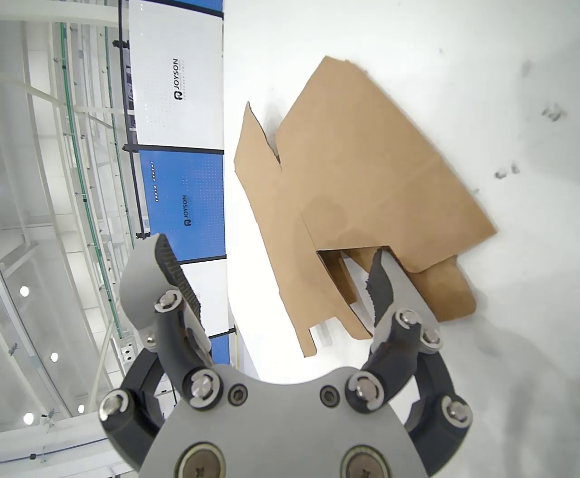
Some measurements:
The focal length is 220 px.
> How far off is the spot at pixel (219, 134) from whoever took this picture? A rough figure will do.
approximately 255 centimeters
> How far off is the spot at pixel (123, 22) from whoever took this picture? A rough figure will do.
approximately 191 centimeters
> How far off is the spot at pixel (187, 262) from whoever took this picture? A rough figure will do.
approximately 290 centimeters
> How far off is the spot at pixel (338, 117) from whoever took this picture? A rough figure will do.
approximately 13 centimeters
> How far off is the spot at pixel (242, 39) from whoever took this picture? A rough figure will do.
approximately 28 centimeters
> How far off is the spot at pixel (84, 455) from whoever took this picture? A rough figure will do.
approximately 235 centimeters
